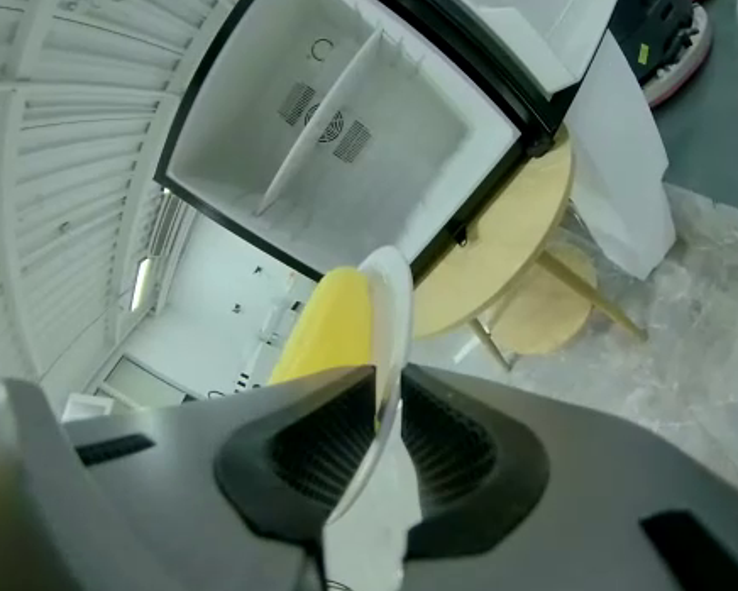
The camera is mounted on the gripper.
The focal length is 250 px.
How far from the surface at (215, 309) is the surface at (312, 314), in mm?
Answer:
5444 millimetres
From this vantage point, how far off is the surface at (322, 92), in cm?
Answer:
42.1 centimetres
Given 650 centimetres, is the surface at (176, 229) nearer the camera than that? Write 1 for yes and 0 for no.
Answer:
1
